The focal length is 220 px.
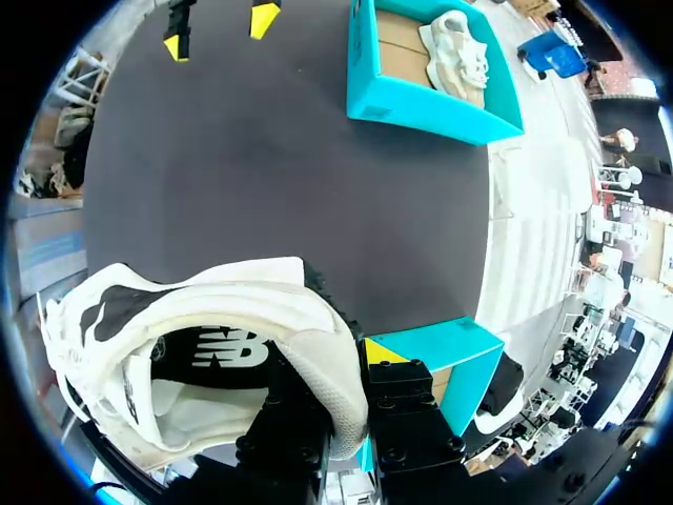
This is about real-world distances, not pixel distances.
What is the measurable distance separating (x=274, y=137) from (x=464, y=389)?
701 mm

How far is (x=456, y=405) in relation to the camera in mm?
469

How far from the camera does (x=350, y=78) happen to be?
284 millimetres

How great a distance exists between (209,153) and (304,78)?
0.689 ft

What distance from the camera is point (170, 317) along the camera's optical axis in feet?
0.205

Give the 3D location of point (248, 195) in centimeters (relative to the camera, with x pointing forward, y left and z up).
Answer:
(31.8, 16.4, 10.2)

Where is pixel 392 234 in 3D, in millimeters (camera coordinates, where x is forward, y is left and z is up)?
(390, -74, 44)

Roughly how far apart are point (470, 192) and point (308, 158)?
0.338 meters

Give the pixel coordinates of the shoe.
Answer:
(190, 348)

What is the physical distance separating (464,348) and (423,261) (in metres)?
0.190

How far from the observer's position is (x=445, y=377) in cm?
51.0

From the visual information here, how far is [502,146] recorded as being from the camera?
1075 mm

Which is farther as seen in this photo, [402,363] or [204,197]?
[204,197]

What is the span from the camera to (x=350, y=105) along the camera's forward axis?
299mm

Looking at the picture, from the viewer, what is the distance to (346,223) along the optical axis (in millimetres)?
367

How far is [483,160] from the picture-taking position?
1.332 ft

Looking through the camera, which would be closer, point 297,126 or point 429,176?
point 297,126

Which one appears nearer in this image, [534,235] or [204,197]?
[204,197]
